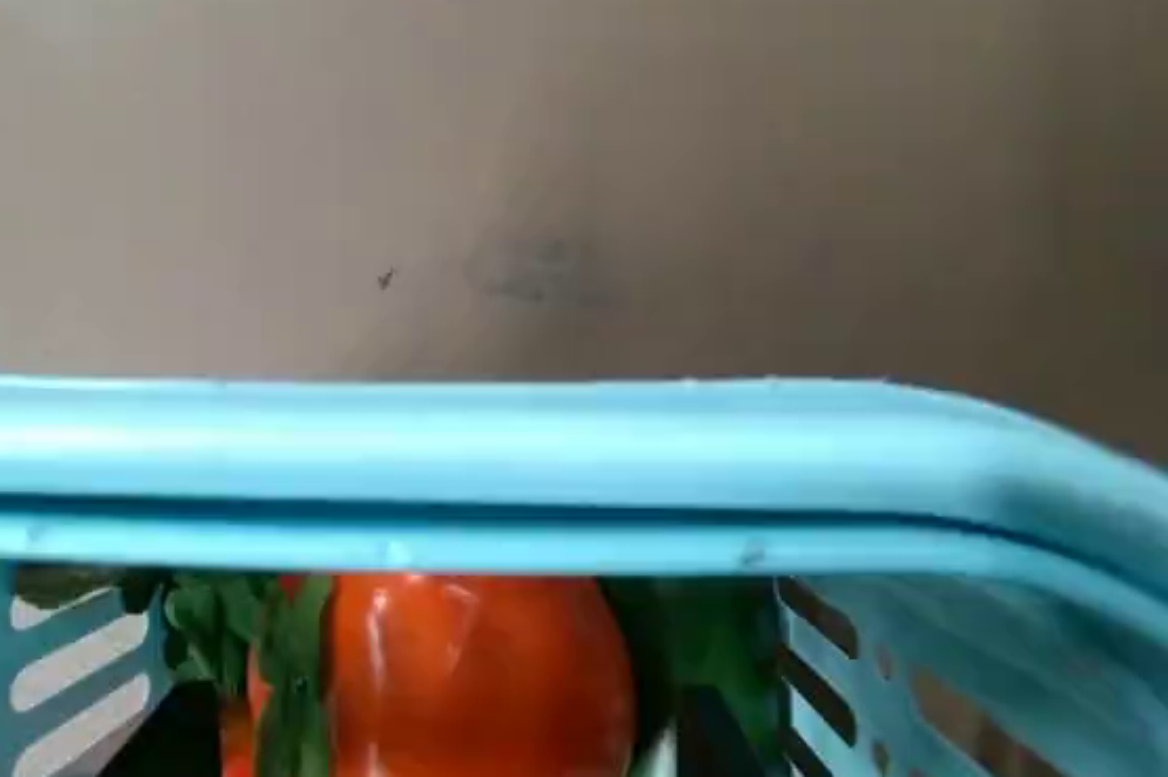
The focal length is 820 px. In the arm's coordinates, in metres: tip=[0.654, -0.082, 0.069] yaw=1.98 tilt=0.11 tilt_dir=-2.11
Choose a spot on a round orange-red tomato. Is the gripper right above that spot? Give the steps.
Round orange-red tomato: at (446, 727)
Spot straight below the gripper: (453, 695)
Error right in the image ≈ 0.001 m
Error up in the image ≈ 0.002 m
Image right, in the arm's axes = (cos(yaw), sin(yaw)) = (cos(1.98), sin(1.98)) = (-0.398, 0.917)
Image up, in the arm's axes = (-sin(yaw), cos(yaw)) = (-0.917, -0.398)
Move = error right × image right + error up × image up = 0.001 × (-0.398, 0.917) + 0.002 × (-0.917, -0.398) = (-0.002, 0.000) m
New position = tip + move = (0.654, -0.082) + (-0.002, 0.000) = (0.652, -0.082) m
Length of the move = √((-0.002)² + 0.000²) = 0.002 m
Lined up (within 0.02 m)? 0.002 < 0.02, so yes
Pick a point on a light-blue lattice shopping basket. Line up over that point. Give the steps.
Light-blue lattice shopping basket: at (454, 469)
Spot straight below the gripper: (453, 695)
Error right in the image ≈ 0.011 m
Error up in the image ≈ 0.053 m
Image right, in the arm's axes = (cos(yaw), sin(yaw)) = (cos(1.98), sin(1.98)) = (-0.398, 0.917)
Image up, in the arm's axes = (-sin(yaw), cos(yaw)) = (-0.917, -0.398)
Move = error right × image right + error up × image up = 0.011 × (-0.398, 0.917) + 0.053 × (-0.917, -0.398) = (-0.053, -0.011) m
New position = tip + move = (0.654, -0.082) + (-0.053, -0.011) = (0.601, -0.093) m
Length of the move = √((-0.053)² + (-0.011)²) = 0.054 m
Already lined up (within 0.02 m)? 0.054 ≥ 0.02, so no
